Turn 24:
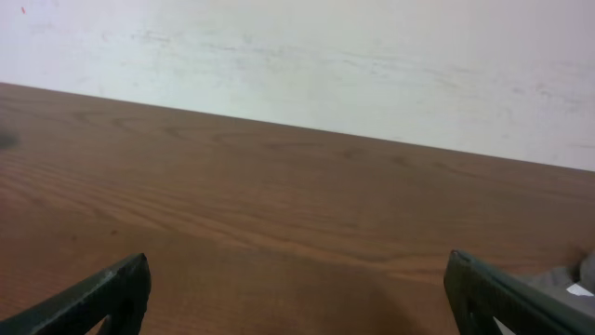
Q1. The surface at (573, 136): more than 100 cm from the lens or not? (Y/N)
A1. N

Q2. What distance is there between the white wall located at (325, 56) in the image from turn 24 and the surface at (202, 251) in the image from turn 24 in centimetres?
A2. 38.7 cm

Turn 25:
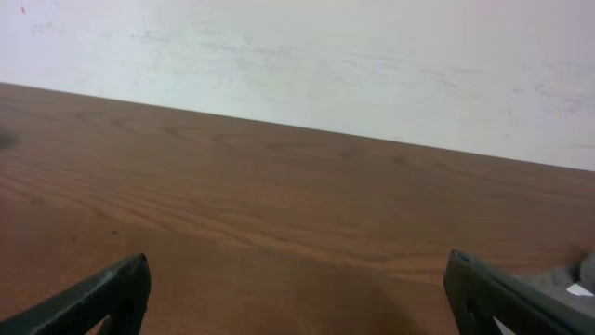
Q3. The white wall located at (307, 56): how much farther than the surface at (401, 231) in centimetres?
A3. 16.8 cm

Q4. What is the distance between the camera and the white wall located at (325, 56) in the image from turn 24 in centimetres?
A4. 53.1 cm

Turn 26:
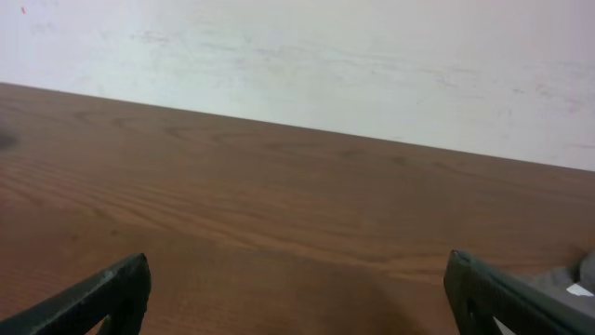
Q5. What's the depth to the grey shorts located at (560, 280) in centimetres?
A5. 32.3 cm

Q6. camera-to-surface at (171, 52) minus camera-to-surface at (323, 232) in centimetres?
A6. 22.9 cm

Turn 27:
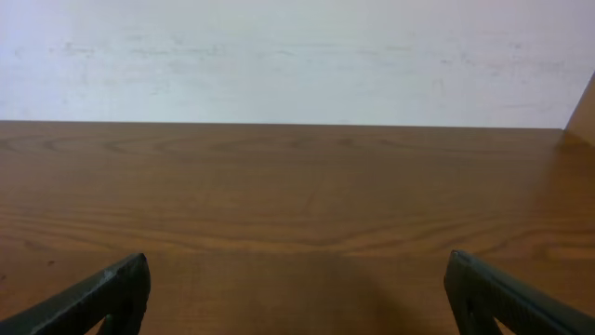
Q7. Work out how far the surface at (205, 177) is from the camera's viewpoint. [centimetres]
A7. 44.0 cm

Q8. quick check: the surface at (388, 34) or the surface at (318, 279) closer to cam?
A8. The surface at (318, 279)

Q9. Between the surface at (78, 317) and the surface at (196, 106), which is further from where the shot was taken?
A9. The surface at (196, 106)

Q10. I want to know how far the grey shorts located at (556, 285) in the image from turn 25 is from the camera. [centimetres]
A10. 31.6 cm

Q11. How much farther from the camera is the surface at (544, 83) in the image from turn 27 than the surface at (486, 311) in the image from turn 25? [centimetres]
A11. 45.8 cm

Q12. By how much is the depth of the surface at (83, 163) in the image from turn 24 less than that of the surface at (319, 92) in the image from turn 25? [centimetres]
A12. 12.8 cm

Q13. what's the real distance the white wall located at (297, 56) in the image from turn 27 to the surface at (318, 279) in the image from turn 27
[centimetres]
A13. 38.5 cm

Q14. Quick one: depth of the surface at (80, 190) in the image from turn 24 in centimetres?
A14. 38.4 cm

